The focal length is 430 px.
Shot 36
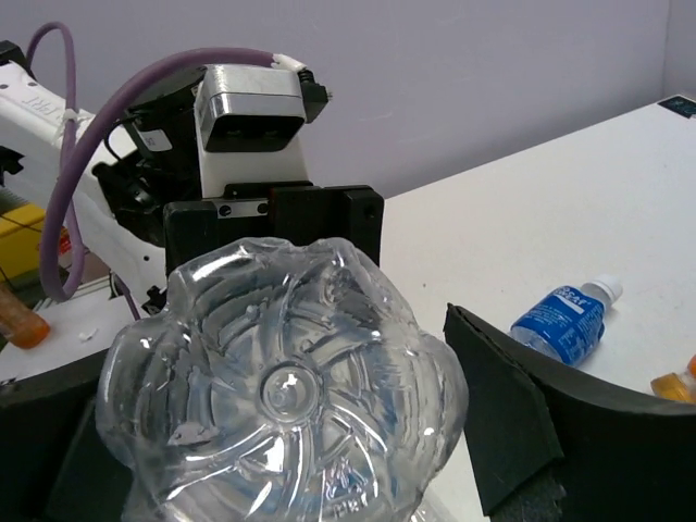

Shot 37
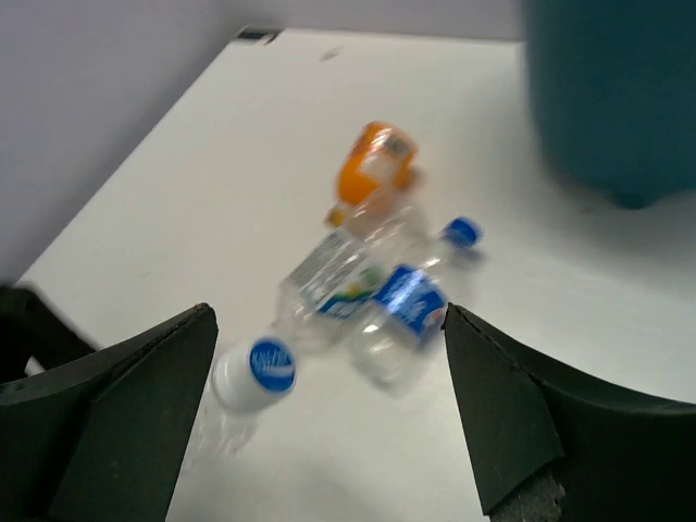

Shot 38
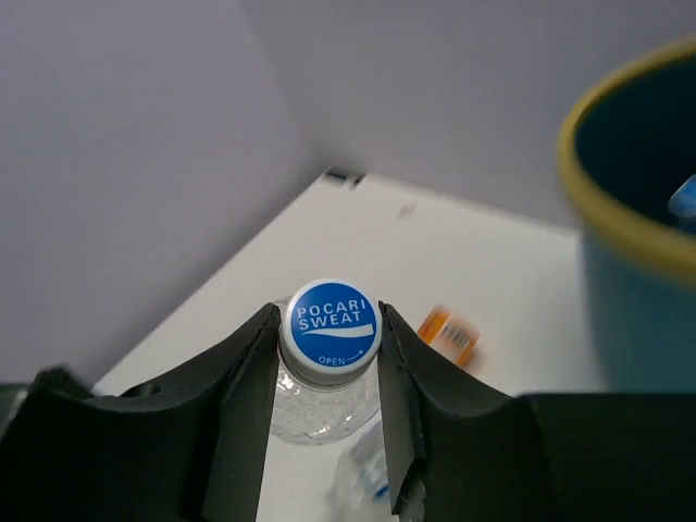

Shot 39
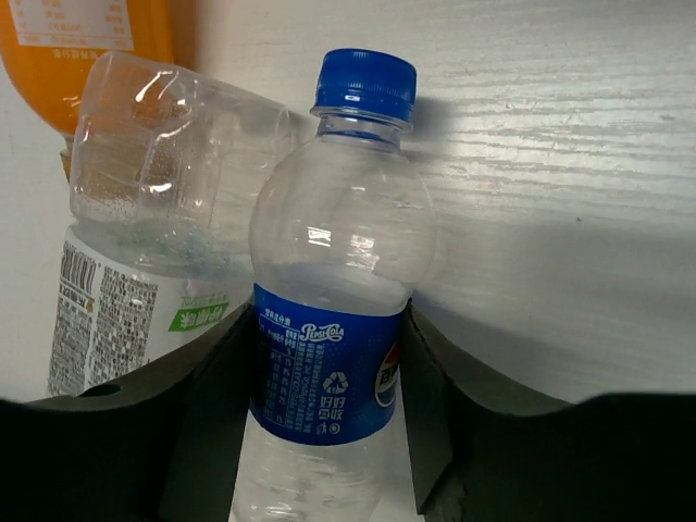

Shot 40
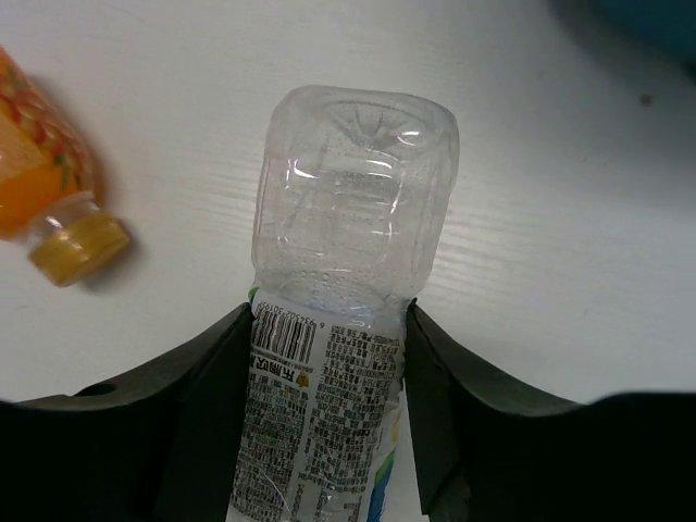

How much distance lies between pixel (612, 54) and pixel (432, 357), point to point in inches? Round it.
Approx. 9 inches.
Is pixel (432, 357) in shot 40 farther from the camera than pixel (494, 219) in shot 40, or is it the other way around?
Pixel (494, 219) in shot 40.
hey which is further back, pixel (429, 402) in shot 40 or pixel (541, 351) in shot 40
Pixel (541, 351) in shot 40.
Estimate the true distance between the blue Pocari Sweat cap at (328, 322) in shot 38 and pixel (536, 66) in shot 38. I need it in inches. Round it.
Approx. 18 inches.
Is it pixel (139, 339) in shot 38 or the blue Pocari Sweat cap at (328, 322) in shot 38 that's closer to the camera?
The blue Pocari Sweat cap at (328, 322) in shot 38.
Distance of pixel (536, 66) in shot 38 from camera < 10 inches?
No.
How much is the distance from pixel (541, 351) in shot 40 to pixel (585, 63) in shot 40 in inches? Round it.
Approx. 6 inches.
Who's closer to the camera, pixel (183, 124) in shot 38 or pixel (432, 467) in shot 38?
Pixel (432, 467) in shot 38.
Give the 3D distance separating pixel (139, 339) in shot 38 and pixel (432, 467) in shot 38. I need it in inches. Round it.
Approx. 35 inches.
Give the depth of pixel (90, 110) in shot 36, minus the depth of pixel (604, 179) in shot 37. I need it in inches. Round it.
11 inches.
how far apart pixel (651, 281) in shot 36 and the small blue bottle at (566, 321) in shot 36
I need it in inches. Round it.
Approx. 6 inches.
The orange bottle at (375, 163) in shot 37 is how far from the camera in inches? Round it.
Approx. 17 inches.
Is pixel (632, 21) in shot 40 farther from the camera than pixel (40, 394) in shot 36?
Yes.
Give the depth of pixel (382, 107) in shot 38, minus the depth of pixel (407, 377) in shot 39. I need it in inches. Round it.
22 inches.
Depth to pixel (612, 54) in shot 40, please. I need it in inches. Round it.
Approx. 9 inches.
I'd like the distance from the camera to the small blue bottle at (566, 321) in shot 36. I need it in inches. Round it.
Approx. 15 inches.
